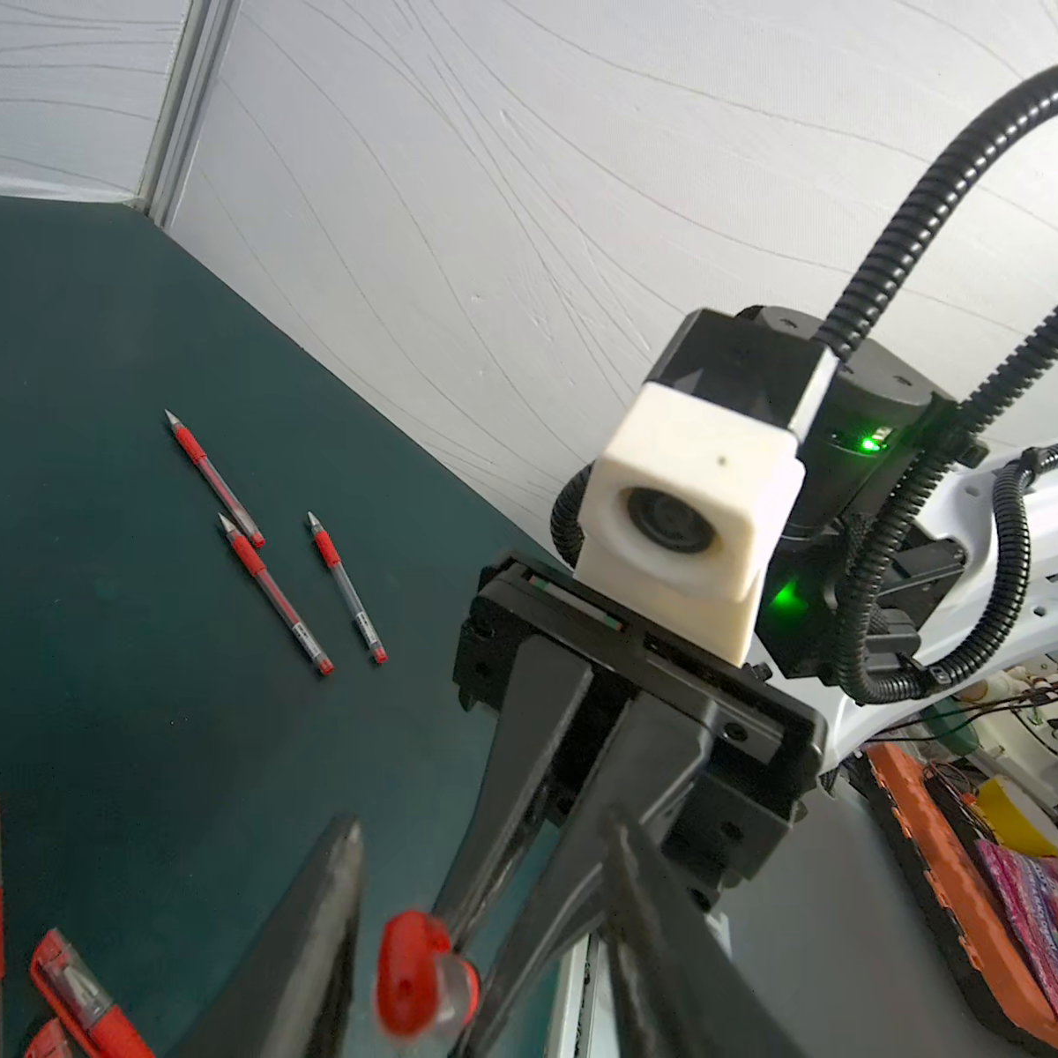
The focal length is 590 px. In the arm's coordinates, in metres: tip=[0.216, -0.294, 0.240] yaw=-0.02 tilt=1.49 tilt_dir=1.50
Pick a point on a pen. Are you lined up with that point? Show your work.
Pen: pixel (322, 538)
Spot straight below the gripper: (422, 900)
Gap right in the picture ≈ -0.014 m
Gap up in the picture ≈ 0.326 m
Picture right, in the arm's axes = (cos(yaw), sin(yaw)) = (cos(-0.02), sin(-0.02)) = (1.000, -0.020)
Picture up, in the arm's axes = (-sin(yaw), cos(yaw)) = (0.020, 1.000)
Move = gap right × picture right + gap up × picture up = -0.014 × (1.000, -0.020) + 0.326 × (0.020, 1.000) = (-0.007, 0.326) m
Goal = tip + move = (0.216, -0.294) + (-0.007, 0.326) = (0.209, 0.032) m
Length of the move = √((-0.007)² + 0.326²) = 0.326 m
Lined up (within 0.02 m)? 0.326 ≥ 0.02, so no
